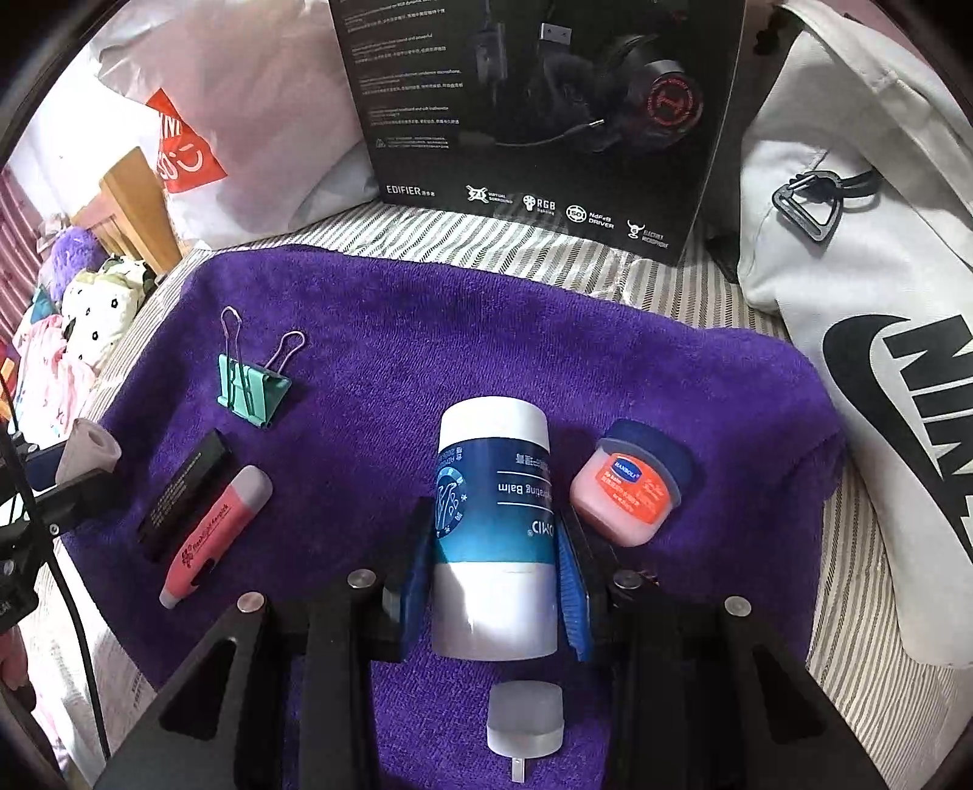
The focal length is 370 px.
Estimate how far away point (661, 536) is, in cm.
11.9
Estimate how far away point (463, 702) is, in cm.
9.7
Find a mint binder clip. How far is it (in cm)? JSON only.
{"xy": [251, 391], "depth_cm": 14.5}
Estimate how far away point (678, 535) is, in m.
0.118
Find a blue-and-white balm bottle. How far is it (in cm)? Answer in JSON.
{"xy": [494, 577], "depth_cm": 8.7}
